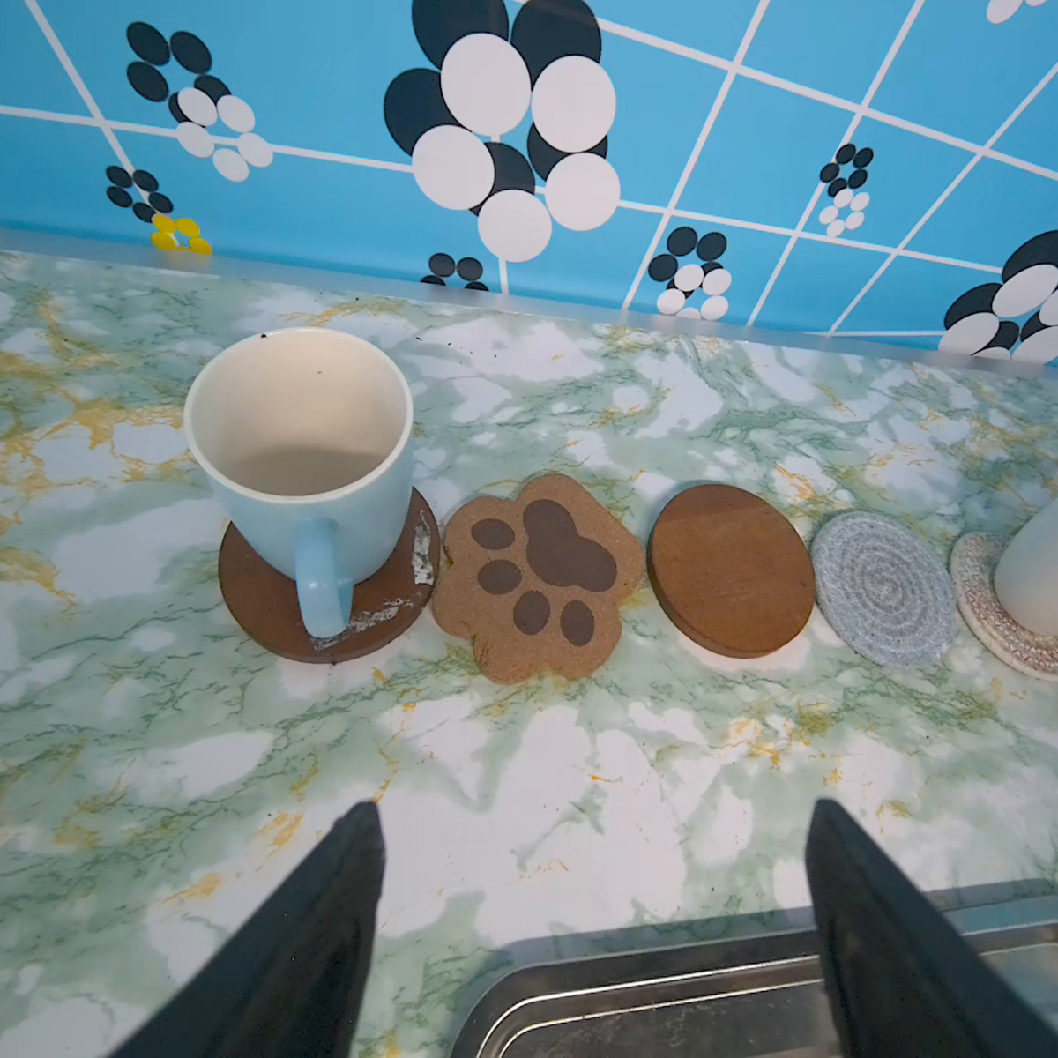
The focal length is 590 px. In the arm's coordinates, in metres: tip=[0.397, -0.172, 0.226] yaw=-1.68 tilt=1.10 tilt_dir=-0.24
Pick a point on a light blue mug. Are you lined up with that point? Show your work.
Light blue mug: pixel (303, 450)
Going straight down, the gripper lands at: (464, 905)
Gap right in the picture ≈ -0.105 m
Gap up in the picture ≈ 0.176 m
Picture right, in the arm's axes = (cos(yaw), sin(yaw)) = (cos(-1.68), sin(-1.68)) = (-0.109, -0.994)
Picture up, in the arm's axes = (-sin(yaw), cos(yaw)) = (0.994, -0.109)
Move = gap right · picture right + gap up · picture up = -0.105 · (-0.109, -0.994) + 0.176 · (0.994, -0.109) = (0.186, 0.085) m
New position = tip + move = (0.397, -0.172) + (0.186, 0.085) = (0.583, -0.087) m
Length of the move = √(0.186² + 0.085²) = 0.205 m
Lined up (within 0.02 m)? 0.205 ≥ 0.02, so no
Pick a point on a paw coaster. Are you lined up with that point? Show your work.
Paw coaster: pixel (539, 577)
Going straight down, the gripper lands at: (464, 905)
Gap right in the picture ≈ 0.027 m
Gap up in the picture ≈ 0.153 m
Picture right, in the arm's axes = (cos(yaw), sin(yaw)) = (cos(-1.68), sin(-1.68)) = (-0.109, -0.994)
Picture up, in the arm's axes = (-sin(yaw), cos(yaw)) = (0.994, -0.109)
Move = gap right · picture right + gap up · picture up = 0.027 · (-0.109, -0.994) + 0.153 · (0.994, -0.109) = (0.149, -0.044) m
New position = tip + move = (0.397, -0.172) + (0.149, -0.044) = (0.546, -0.216) m
Length of the move = √(0.149² + (-0.044)²) = 0.155 m
Lined up (within 0.02 m)? 0.155 ≥ 0.02, so no
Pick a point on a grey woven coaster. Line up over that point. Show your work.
Grey woven coaster: pixel (882, 584)
Going straight down, the gripper lands at: (464, 905)
Gap right in the picture ≈ 0.259 m
Gap up in the picture ≈ 0.170 m
Picture right, in the arm's axes = (cos(yaw), sin(yaw)) = (cos(-1.68), sin(-1.68)) = (-0.109, -0.994)
Picture up, in the arm's axes = (-sin(yaw), cos(yaw)) = (0.994, -0.109)
Move = gap right · picture right + gap up · picture up = 0.259 · (-0.109, -0.994) + 0.170 · (0.994, -0.109) = (0.141, -0.276) m
New position = tip + move = (0.397, -0.172) + (0.141, -0.276) = (0.538, -0.448) m
Length of the move = √(0.141² + (-0.276)²) = 0.310 m
Lined up already (within 0.02 m)? 0.310 ≥ 0.02, so no
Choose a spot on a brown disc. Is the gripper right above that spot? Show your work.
Brown disc: pixel (267, 614)
Going straight down, the gripper lands at: (464, 905)
Gap right in the picture ≈ -0.114 m
Gap up in the picture ≈ 0.117 m
Picture right, in the arm's axes = (cos(yaw), sin(yaw)) = (cos(-1.68), sin(-1.68)) = (-0.109, -0.994)
Picture up, in the arm's axes = (-sin(yaw), cos(yaw)) = (0.994, -0.109)
Move = gap right · picture right + gap up · picture up = -0.114 · (-0.109, -0.994) + 0.117 · (0.994, -0.109) = (0.129, 0.101) m
New position = tip + move = (0.397, -0.172) + (0.129, 0.101) = (0.526, -0.071) m
Length of the move = √(0.129² + 0.101²) = 0.164 m
Lined up (within 0.02 m)? 0.164 ≥ 0.02, so no
